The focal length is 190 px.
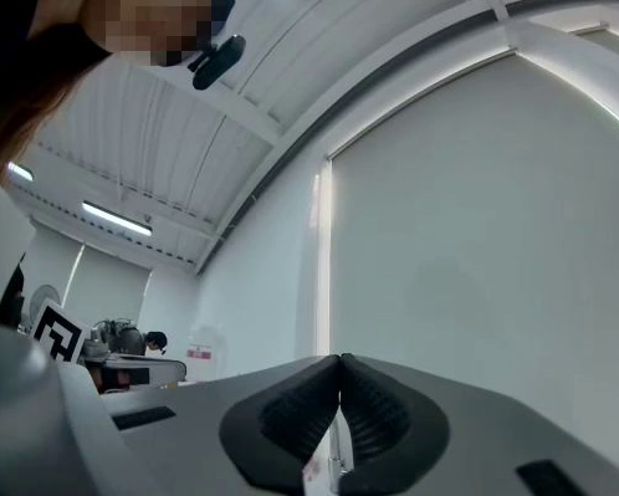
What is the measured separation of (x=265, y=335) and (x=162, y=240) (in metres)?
3.89

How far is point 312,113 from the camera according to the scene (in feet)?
4.35

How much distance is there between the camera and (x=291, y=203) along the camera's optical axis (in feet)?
4.33

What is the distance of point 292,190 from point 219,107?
0.97 m

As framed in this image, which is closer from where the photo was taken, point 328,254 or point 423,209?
point 423,209

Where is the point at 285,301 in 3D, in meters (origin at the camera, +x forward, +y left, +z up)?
(0.890, 0.120, -0.257)

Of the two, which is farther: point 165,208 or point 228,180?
point 165,208

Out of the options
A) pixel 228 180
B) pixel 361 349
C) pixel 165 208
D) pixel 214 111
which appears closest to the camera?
pixel 361 349

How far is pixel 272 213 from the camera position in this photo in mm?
1549

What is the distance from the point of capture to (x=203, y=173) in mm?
2121

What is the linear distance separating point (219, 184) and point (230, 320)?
1.67 metres

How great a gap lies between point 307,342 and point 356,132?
1431 millimetres

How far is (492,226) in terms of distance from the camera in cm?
42.9

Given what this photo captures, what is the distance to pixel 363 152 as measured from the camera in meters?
1.17

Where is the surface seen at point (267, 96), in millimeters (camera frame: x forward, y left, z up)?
(1399, 392, 1306)

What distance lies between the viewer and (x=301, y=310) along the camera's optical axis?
31.04 inches

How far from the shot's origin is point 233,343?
128.7 centimetres

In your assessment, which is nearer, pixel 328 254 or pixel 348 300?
pixel 348 300

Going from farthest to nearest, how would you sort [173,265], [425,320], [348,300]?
[173,265] → [348,300] → [425,320]

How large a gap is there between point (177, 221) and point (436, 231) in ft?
10.62

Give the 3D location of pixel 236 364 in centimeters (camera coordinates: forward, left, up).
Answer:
(112.9, 51.8, -78.4)

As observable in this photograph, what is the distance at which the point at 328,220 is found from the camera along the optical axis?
1141 millimetres

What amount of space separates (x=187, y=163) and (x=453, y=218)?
259.8cm
